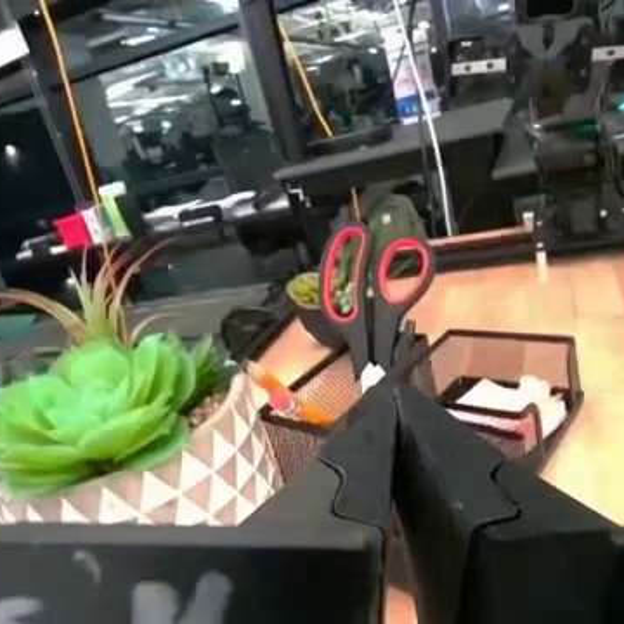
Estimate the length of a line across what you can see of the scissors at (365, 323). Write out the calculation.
True size ≈ 8.0 cm
Edges: (355, 374), (381, 251)
Apparent size = sqrt((381 - 355)^2 + (374 - 251)^2) = 126 px
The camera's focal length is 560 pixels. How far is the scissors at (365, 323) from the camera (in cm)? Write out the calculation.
Distance from the camera = focal length * true size / apparent size = 560 * 8.0 / 126 = 35.6 cm
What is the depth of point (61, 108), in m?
3.662
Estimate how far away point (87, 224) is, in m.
2.344
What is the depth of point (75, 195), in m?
3.845
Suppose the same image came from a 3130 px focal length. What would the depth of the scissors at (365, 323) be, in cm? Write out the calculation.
Distance from the camera = focal length * true size / apparent size = 3130 * 8.0 / 126 = 198.7 cm
